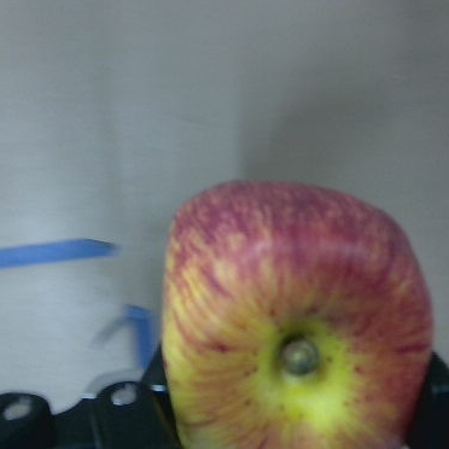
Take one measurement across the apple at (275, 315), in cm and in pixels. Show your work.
Actual span ≈ 5.6 cm
Edge pixels: (163, 315), (431, 315)
Span in pixels = 431 - 163 = 268 px
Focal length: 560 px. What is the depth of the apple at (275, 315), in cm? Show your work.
Depth = focal length · actual span / span in pixels = 560 · 5.6 / 268 = 11.7 cm
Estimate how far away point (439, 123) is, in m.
0.270
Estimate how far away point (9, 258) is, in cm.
27.7
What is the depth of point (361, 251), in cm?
11.3
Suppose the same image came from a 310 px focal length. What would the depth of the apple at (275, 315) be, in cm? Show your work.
Depth = focal length · actual span / span in pixels = 310 · 5.6 / 268 = 6.5 cm
